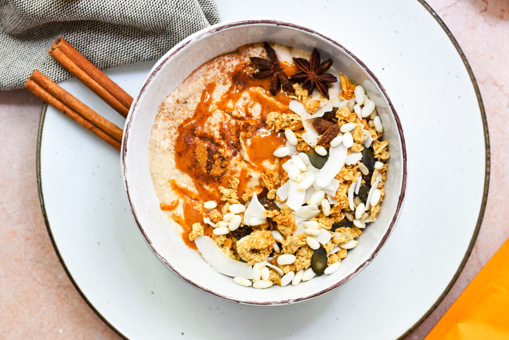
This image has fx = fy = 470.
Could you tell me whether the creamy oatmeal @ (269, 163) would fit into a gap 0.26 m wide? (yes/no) yes
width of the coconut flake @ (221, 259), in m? approx. 0.010 m
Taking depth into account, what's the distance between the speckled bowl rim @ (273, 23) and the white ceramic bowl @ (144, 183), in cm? approx. 10.4 cm
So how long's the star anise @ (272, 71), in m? approx. 0.030 m
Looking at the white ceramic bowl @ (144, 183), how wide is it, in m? approx. 0.146 m
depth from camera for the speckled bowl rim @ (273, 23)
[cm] approx. 22.6 cm
